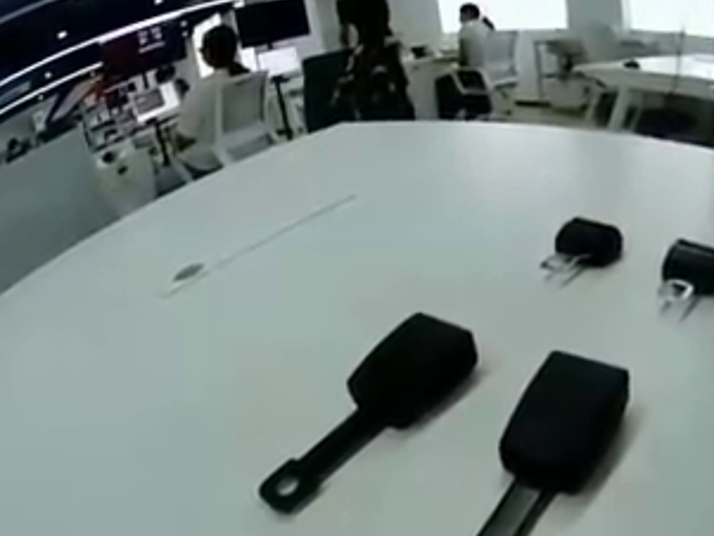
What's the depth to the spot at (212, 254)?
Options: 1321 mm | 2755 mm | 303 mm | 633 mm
633 mm
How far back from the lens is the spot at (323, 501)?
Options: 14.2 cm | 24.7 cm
24.7 cm
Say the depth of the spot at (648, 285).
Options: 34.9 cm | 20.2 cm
34.9 cm
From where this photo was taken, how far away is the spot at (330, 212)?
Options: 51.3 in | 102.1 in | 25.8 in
25.8 in
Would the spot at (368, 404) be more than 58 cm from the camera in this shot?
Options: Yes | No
No
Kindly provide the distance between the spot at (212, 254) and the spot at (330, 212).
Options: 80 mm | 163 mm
163 mm
